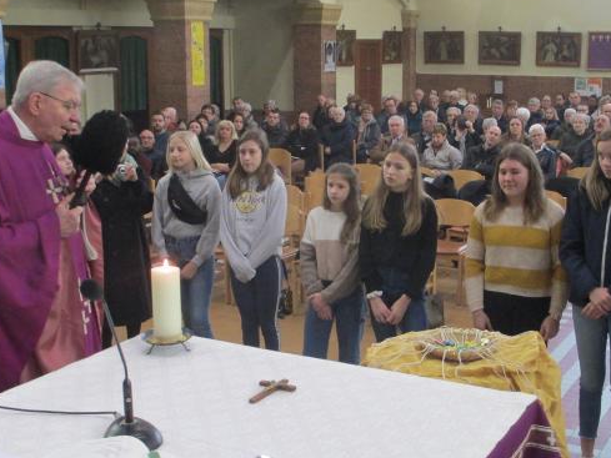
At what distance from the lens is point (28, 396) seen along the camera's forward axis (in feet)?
7.74

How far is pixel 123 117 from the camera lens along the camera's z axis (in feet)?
9.66

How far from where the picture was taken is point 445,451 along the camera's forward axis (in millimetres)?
1979

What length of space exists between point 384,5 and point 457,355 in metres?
17.6

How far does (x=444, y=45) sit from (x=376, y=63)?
1849 mm

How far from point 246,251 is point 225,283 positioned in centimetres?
263

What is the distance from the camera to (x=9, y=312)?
3067mm

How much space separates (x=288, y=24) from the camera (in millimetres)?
17403

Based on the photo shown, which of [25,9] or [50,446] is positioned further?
[25,9]

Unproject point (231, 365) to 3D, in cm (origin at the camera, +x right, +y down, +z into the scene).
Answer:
(-21, 38, 254)

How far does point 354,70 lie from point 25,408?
56.1 ft

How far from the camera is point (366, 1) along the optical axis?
1900cm

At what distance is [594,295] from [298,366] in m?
1.92

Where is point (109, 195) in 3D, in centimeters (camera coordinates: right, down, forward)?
(-111, -19, 514)

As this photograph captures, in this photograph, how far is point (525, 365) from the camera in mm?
2893

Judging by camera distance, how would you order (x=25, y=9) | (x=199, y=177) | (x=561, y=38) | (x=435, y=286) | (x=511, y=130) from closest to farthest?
(x=199, y=177)
(x=435, y=286)
(x=511, y=130)
(x=25, y=9)
(x=561, y=38)

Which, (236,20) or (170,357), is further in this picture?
(236,20)

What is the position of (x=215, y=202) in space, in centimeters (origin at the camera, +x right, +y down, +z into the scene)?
(-53, -16, 532)

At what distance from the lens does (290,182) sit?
10805 millimetres

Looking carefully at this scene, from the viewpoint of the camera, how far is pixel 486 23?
19752 mm

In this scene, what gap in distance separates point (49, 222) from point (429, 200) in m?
2.08

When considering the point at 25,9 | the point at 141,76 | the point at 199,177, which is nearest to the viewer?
the point at 199,177

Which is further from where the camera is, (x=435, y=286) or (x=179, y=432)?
(x=435, y=286)
